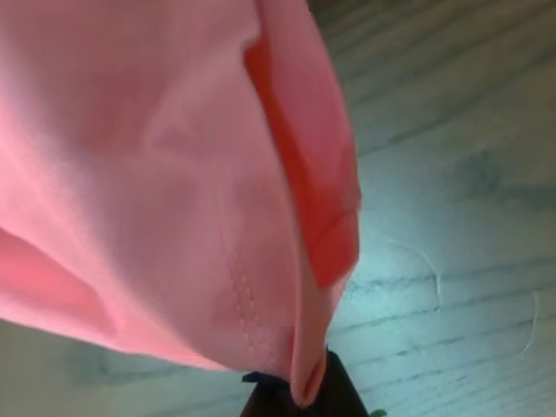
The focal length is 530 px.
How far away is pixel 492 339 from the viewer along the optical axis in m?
0.214

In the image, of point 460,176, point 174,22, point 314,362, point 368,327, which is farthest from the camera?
point 368,327

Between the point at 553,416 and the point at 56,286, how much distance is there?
0.218 meters

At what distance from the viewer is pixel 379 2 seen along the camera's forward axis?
0.496ft

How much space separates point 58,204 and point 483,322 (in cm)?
16.3

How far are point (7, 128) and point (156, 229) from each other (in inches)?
2.11

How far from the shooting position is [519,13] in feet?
0.498

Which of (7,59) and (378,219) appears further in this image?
(378,219)

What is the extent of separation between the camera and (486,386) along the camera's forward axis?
0.227 metres

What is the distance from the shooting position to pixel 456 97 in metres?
0.165

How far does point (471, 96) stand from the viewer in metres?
0.164

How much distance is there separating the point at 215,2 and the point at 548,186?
126 mm

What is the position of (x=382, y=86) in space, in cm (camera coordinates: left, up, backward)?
(-3.3, 3.8, -16.3)

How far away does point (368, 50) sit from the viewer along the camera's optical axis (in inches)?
6.21

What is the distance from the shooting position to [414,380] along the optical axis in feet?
0.738

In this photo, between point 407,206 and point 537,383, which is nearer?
point 407,206

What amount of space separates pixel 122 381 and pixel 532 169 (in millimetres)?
180

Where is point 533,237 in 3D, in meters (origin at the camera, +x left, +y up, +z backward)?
(-0.094, -0.011, -0.189)

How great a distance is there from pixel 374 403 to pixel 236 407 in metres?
0.060

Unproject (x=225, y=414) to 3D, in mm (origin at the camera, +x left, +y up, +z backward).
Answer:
(22, -90, -235)

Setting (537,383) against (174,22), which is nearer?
(174,22)

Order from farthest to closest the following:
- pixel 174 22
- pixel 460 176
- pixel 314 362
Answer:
1. pixel 460 176
2. pixel 174 22
3. pixel 314 362

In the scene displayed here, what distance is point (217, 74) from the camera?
0.522ft
